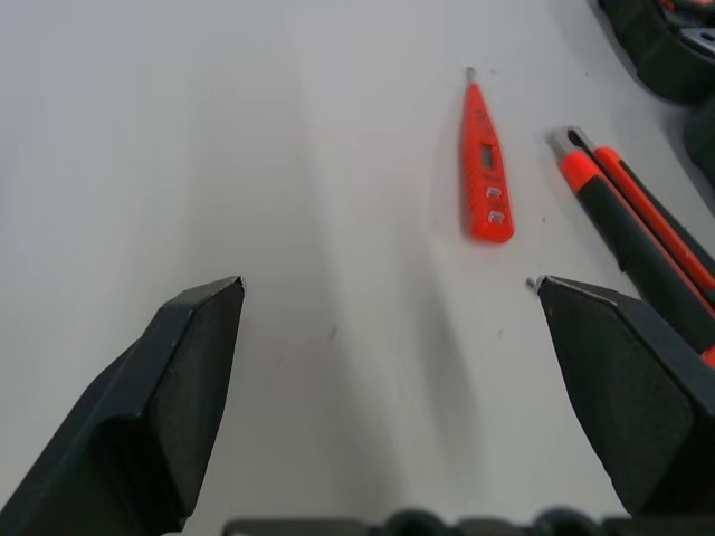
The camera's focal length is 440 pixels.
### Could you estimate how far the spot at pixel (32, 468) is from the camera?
2.1 inches.

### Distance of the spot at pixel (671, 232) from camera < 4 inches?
No.

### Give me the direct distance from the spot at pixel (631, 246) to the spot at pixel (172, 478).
6.9 inches.

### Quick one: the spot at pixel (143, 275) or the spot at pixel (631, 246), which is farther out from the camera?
The spot at pixel (631, 246).

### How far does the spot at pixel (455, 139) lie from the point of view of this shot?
7.3 inches.

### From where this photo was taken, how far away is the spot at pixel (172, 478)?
2.5 inches.

